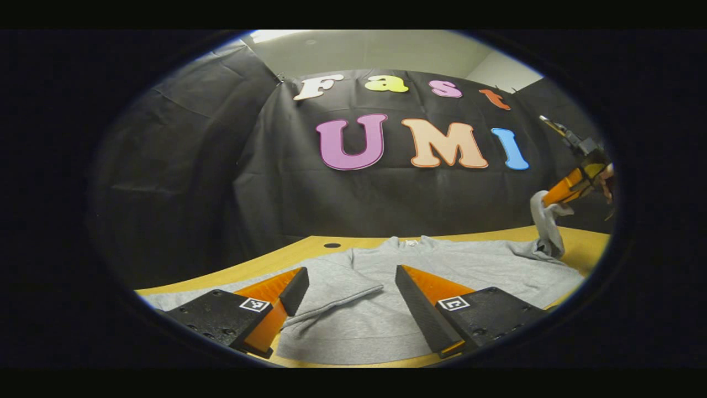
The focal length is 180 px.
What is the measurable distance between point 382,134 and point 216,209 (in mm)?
807

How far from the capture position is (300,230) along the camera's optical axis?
0.743 m

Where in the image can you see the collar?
(426, 240)

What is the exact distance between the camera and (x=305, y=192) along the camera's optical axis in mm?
722

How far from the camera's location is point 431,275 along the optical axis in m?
0.117

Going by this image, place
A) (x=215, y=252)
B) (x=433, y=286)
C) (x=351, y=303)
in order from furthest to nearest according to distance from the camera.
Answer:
(x=215, y=252) > (x=351, y=303) > (x=433, y=286)

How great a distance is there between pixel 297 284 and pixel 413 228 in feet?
2.052

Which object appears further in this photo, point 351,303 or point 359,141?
point 359,141

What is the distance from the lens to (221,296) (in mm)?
66

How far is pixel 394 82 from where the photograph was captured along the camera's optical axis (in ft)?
2.347

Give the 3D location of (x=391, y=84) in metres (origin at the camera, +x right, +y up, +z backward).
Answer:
(0.198, 0.702, -0.715)

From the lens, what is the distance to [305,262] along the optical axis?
327 millimetres

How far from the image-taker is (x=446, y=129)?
0.662 metres

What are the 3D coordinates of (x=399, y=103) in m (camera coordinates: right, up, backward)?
(0.215, 0.536, -0.691)

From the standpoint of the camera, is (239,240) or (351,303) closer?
(351,303)

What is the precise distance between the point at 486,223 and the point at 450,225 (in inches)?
6.64

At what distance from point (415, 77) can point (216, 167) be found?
1141 millimetres

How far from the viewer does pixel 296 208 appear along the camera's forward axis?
74.3cm
